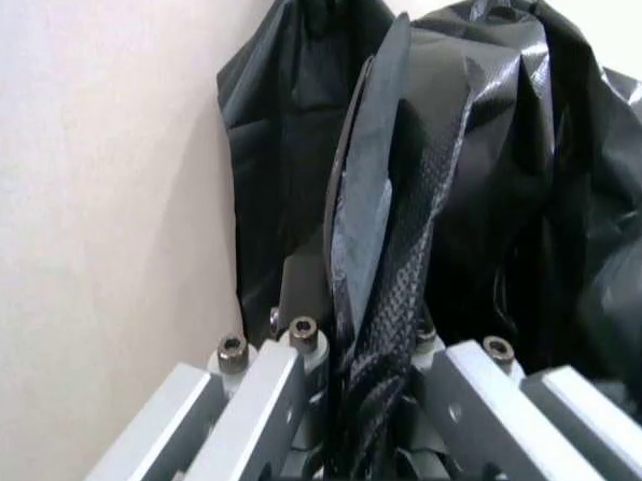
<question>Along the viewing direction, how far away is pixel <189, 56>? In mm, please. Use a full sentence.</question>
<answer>Seen from the camera, pixel <189, 56> lies at a depth of 343 mm.</answer>
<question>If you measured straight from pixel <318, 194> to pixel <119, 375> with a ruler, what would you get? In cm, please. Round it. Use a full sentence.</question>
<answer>The real-world distance between pixel <318, 194> and pixel <119, 375> is approximately 27 cm.</answer>
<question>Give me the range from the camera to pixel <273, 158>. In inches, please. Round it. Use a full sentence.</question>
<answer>The camera sees pixel <273, 158> at a depth of 14 in.</answer>
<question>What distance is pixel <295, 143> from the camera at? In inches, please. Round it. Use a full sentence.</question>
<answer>Looking through the camera, pixel <295, 143> is about 15 in away.</answer>
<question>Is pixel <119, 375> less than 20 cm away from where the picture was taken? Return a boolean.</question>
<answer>False</answer>
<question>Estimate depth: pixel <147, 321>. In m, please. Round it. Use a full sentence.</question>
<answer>From where the picture was taken, pixel <147, 321> is about 0.37 m away.</answer>
